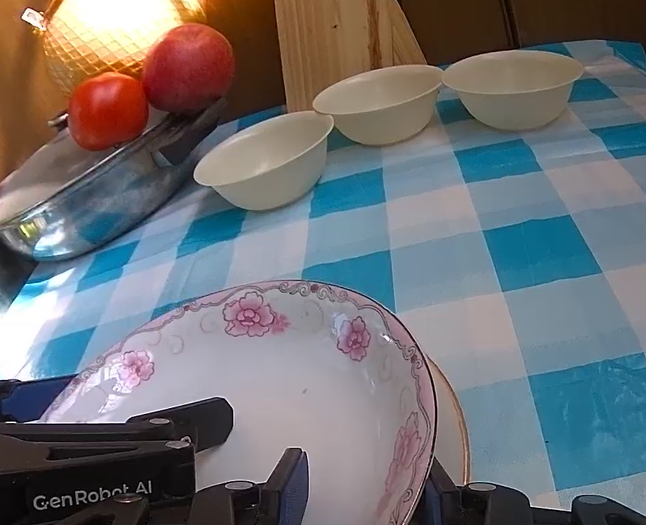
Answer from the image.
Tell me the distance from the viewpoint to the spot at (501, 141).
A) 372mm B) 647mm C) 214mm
A) 372mm
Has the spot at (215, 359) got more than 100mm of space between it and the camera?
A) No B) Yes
B) Yes
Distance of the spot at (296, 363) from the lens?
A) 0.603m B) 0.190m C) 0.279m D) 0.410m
B) 0.190m
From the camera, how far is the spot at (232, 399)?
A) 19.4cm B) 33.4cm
A) 19.4cm
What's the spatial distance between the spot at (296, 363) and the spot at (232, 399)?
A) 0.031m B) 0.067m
A) 0.031m
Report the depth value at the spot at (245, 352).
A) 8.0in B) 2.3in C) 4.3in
A) 8.0in
